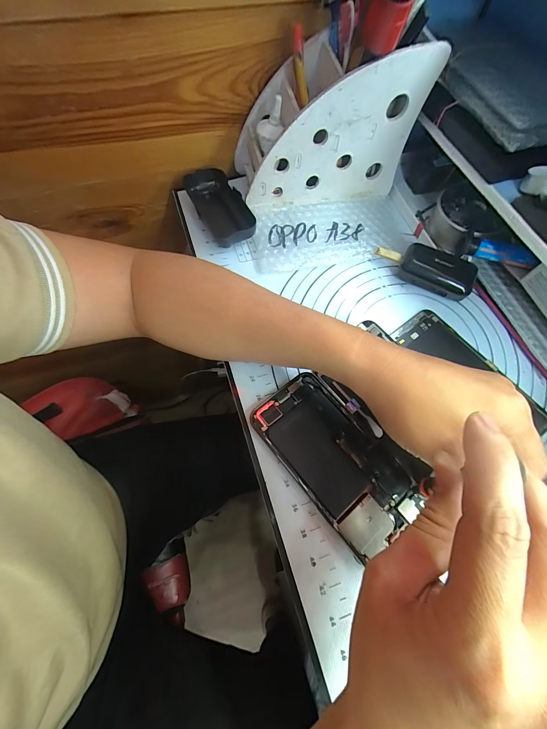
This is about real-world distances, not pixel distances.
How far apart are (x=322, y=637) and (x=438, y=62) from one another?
1.551ft

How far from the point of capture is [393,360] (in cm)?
18.4

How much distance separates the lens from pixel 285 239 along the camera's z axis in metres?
0.33

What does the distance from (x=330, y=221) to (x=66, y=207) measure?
32.2 centimetres

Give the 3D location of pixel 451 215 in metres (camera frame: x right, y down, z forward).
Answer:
(0.196, -0.163, 0.319)

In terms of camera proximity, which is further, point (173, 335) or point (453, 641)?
point (173, 335)

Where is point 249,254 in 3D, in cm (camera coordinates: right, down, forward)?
(-2.8, -12.7, 33.7)

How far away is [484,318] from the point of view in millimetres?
302

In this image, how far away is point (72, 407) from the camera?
59.8 cm

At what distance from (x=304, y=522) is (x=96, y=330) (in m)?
0.24

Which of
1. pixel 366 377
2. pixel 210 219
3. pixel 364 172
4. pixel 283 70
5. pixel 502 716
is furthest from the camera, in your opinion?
pixel 210 219

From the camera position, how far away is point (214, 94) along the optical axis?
30.0 centimetres

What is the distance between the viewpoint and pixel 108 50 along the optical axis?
0.817 feet

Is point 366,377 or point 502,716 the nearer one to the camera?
point 502,716

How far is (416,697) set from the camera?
10.4 cm

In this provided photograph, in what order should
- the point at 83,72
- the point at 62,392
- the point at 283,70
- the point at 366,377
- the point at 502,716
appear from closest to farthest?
the point at 502,716 < the point at 366,377 < the point at 83,72 < the point at 283,70 < the point at 62,392

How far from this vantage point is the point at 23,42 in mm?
234

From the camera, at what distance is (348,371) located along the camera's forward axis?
0.630ft

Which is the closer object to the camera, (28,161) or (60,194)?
(28,161)

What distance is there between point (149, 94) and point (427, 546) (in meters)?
0.43

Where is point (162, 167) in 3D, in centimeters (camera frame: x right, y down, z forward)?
(-13.2, -23.4, 34.7)

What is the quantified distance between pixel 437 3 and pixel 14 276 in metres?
0.44

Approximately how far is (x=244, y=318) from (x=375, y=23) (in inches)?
9.75
